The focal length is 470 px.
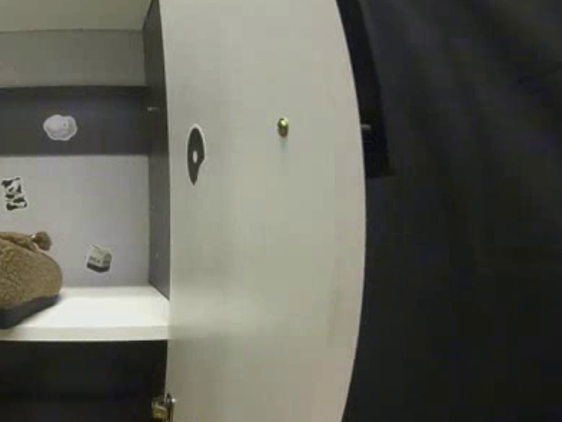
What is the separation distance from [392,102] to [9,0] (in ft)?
2.886

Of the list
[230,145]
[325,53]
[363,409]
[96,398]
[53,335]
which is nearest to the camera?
[325,53]

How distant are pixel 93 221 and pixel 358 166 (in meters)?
0.599

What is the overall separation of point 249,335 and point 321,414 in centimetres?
7.5

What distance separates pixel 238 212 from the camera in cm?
24.1

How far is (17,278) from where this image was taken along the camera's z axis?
338 millimetres

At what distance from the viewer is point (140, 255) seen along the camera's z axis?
0.699 meters

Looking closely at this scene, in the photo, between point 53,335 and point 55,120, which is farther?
point 55,120

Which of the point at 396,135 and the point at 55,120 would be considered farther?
the point at 396,135

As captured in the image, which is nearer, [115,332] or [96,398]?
[115,332]

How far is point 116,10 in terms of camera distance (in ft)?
1.887

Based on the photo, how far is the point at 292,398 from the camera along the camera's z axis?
0.169 meters

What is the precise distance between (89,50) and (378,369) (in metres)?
0.962

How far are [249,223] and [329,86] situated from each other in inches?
3.81

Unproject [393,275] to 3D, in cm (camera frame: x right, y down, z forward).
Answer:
(27.5, 15.8, 104.1)

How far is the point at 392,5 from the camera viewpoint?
1.073 metres

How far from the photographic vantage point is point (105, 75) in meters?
0.664

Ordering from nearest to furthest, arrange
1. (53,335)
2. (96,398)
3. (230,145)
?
(230,145) < (53,335) < (96,398)

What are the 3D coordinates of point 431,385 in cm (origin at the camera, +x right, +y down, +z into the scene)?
(37.5, 40.3, 91.4)

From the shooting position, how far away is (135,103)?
688 millimetres

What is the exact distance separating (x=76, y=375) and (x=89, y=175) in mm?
357

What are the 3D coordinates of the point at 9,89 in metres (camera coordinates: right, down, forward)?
(-0.404, -0.225, 0.594)

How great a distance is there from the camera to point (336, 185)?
15.4cm
